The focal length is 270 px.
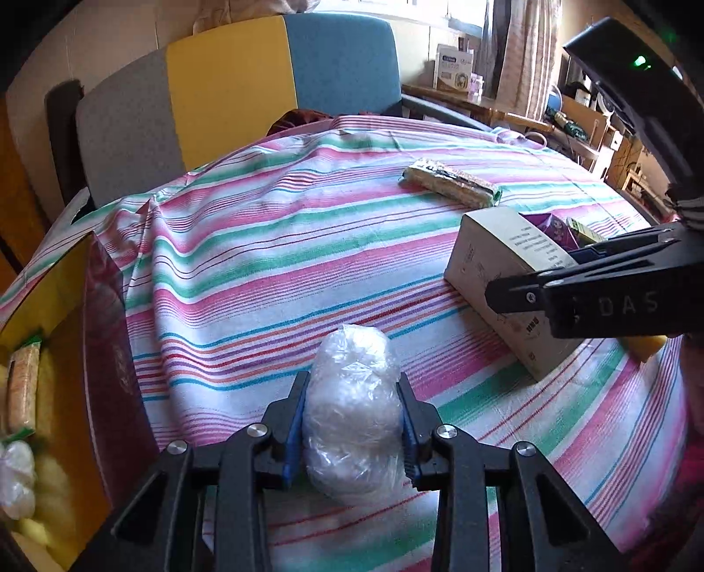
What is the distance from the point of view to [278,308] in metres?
0.158

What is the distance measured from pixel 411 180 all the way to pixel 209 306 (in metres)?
0.231

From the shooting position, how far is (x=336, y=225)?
0.696 feet

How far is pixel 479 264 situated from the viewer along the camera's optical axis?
14.2 centimetres

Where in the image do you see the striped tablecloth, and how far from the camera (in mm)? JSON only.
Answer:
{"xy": [264, 273], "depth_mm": 175}

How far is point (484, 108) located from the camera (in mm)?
632

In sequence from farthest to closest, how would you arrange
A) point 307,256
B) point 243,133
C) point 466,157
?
point 243,133 → point 466,157 → point 307,256

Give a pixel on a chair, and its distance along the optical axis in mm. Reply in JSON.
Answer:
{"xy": [264, 88], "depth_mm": 574}

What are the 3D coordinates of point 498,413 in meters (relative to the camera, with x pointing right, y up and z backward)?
(0.076, -0.055, -0.116)

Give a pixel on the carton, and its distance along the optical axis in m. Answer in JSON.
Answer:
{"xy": [492, 260], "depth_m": 0.133}

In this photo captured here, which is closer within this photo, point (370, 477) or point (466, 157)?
point (370, 477)

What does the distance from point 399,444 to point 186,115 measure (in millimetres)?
909

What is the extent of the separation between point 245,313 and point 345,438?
4.07 inches

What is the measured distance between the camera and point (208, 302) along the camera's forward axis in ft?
0.527

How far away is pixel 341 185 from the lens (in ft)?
0.844

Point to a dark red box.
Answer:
[110,352]

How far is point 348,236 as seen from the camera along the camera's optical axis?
8.00 inches

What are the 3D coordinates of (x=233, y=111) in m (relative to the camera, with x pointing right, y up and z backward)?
(-0.344, 0.578, -0.589)

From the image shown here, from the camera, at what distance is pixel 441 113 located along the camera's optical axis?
0.614m

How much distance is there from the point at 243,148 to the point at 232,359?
39.0cm

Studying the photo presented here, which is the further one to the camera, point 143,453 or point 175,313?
point 175,313
